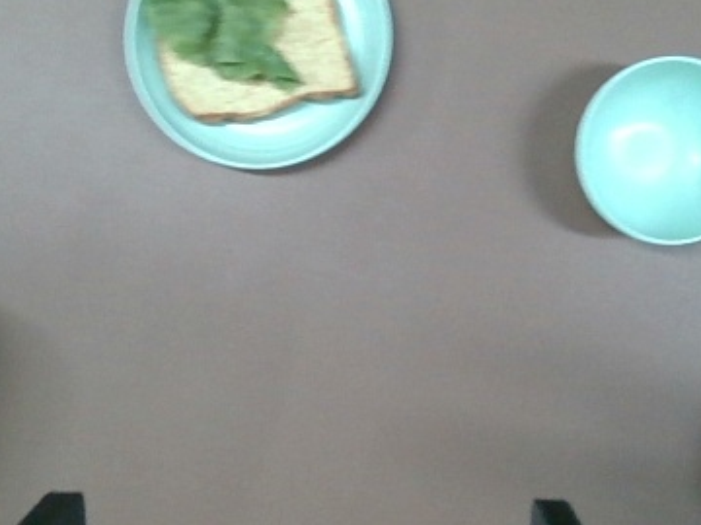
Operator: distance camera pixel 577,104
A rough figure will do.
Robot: 59 cm
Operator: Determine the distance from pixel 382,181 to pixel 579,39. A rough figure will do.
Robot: 19 cm
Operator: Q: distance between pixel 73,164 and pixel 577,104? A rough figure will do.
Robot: 40 cm
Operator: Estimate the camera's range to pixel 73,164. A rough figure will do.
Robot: 60 cm
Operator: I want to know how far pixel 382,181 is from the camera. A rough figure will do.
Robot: 59 cm
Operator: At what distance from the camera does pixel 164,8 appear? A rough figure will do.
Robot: 56 cm
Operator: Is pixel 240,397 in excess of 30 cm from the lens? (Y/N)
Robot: Y
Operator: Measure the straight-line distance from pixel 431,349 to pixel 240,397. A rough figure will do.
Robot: 16 cm
